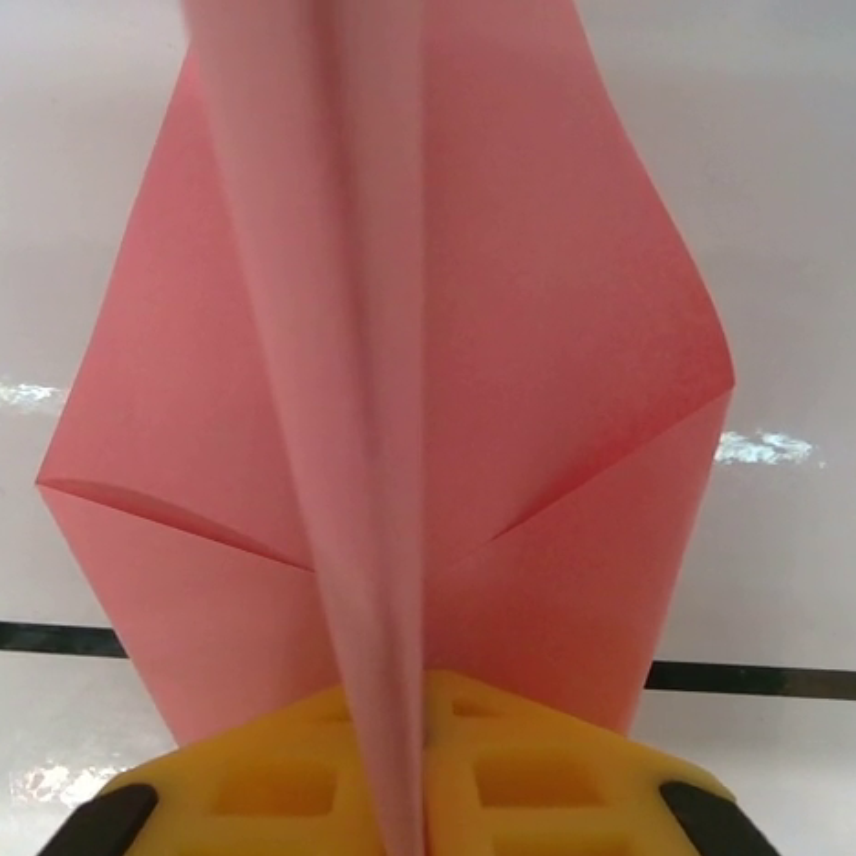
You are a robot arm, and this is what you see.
<question>How far in front of the tool tip does the paper at (392, 421) sit along the gripper's pointing direction, ignoring sideways offset?</question>
<answer>13mm</answer>
<question>sideways + vertical offset from gripper axis to the paper at (392, 421)</question>
<answer>Left by 2mm, up by 35mm</answer>
